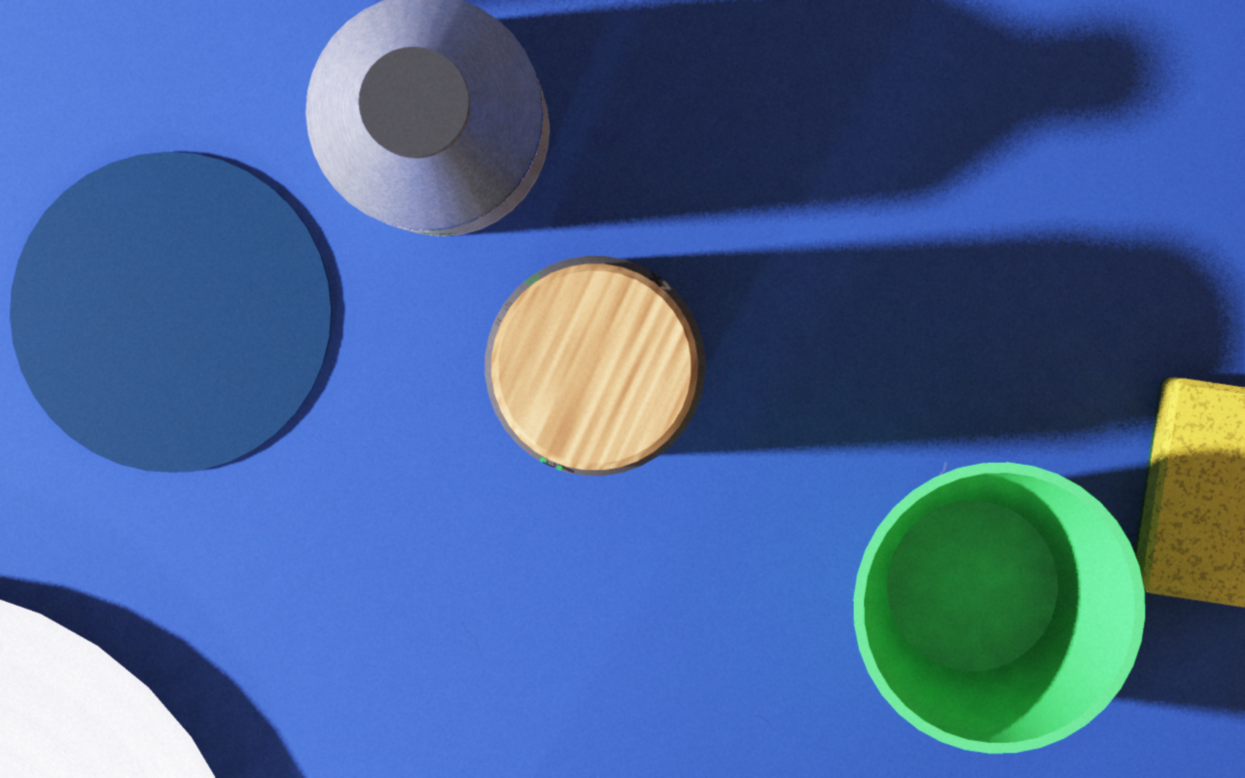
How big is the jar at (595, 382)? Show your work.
Physical size ≈ 6.2 cm
Edges: (595, 256), (595, 475)
Size in pixels = 475 - 256 = 219 px
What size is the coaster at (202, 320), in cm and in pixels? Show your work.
Physical size ≈ 10.2 cm
Edges: (14, 273), (326, 351)
Size in pixels = sqrt((326 - 14)^2 + (351 - 273)^2) = 322 px
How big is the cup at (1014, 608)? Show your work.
Physical size ≈ 8.6 cm
Edges: (854, 608), (1144, 608)
Size in pixels = 1144 - 854 = 290 px
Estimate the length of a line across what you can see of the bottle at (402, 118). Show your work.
Physical size ≈ 6.9 cm
Edges: (306, 118), (548, 118)
Size in pixels = 548 - 306 = 242 px
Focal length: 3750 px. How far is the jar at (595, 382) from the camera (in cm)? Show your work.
Distance from the camera = focal length * physical size / size in pixels = 3750 * 6.2 / 219 = 106.2 cm
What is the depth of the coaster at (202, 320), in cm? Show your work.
Distance from the camera = focal length * physical size / size in pixels = 3750 * 10.2 / 322 = 118.8 cm
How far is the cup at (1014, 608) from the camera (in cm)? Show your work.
Distance from the camera = focal length * physical size / size in pixels = 3750 * 8.6 / 290 = 111.2 cm
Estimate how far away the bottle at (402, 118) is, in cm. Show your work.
Distance from the camera = focal length * physical size / size in pixels = 3750 * 6.9 / 242 = 106.9 cm
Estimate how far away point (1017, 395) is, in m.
1.202
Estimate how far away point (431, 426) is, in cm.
120.2
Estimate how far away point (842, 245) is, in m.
1.201
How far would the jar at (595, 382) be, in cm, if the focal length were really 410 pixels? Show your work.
Distance from the camera = focal length * physical size / size in pixels = 410 * 6.2 / 219 = 11.6 cm
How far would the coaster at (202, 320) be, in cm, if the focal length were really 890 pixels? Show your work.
Distance from the camera = focal length * physical size / size in pixels = 890 * 10.2 / 322 = 28.2 cm
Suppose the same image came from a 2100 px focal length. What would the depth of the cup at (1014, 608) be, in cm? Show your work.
Distance from the camera = focal length * physical size / size in pixels = 2100 * 8.6 / 290 = 62.3 cm
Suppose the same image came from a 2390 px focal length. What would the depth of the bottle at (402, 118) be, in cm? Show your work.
Distance from the camera = focal length * physical size / size in pixels = 2390 * 6.9 / 242 = 68.1 cm
